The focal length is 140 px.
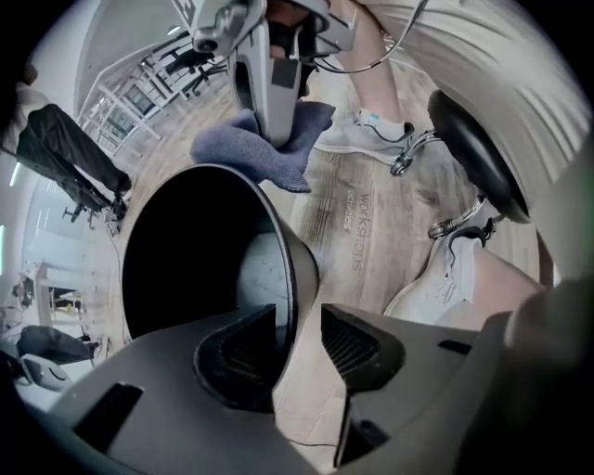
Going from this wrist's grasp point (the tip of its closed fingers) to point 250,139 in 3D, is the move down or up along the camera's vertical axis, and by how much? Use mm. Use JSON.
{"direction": "up", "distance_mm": 127}

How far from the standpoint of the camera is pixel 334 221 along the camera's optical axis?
0.33 metres

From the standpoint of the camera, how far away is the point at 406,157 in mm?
279

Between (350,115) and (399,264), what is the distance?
20.93 inches

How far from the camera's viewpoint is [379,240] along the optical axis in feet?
0.98

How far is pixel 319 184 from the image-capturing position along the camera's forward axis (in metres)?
0.36

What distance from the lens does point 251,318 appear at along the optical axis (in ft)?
0.23

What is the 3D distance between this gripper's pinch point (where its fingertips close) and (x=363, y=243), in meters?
0.24

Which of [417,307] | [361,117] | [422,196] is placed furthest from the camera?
[422,196]

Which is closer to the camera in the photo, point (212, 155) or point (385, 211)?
point (212, 155)

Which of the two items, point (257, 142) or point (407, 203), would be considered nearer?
point (257, 142)

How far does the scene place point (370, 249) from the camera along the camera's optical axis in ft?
0.98

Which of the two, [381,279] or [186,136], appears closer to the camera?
[381,279]

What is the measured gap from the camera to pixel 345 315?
0.07m

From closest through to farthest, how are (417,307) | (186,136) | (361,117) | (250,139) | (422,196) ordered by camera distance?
(250,139) → (417,307) → (361,117) → (422,196) → (186,136)

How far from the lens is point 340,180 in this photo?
1.148 ft

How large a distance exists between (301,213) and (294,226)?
37mm

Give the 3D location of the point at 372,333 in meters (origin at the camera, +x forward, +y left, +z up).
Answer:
(0.051, -0.033, -0.043)

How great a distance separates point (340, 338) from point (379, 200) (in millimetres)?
339

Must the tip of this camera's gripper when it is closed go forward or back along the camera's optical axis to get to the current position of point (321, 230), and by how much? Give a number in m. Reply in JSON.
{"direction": "forward", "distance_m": 0.218}

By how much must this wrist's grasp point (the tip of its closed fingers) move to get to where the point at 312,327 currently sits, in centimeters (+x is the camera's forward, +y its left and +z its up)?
(17.0, -2.2, -14.8)

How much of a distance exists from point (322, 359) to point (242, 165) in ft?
1.26

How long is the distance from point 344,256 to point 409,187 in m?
0.27

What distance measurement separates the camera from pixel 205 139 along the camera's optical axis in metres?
0.08

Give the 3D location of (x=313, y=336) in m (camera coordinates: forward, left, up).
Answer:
(0.274, -0.032, -0.223)

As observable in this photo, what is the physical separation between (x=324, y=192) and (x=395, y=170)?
206mm

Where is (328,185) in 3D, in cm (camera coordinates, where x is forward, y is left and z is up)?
(35.2, -7.7, 13.6)
